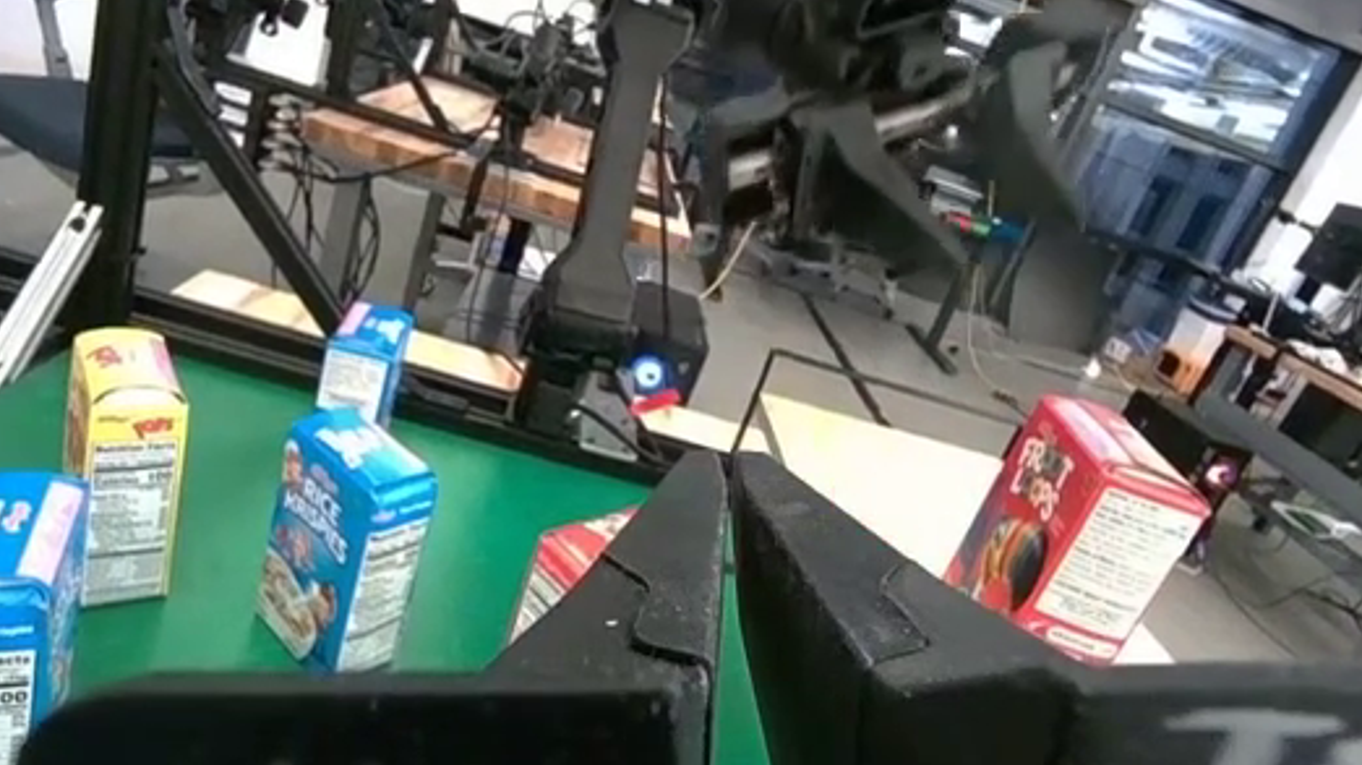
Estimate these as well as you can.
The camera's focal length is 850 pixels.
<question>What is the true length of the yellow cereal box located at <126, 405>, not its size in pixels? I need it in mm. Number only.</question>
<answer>138</answer>
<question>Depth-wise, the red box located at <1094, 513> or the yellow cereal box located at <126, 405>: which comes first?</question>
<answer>red box</answer>
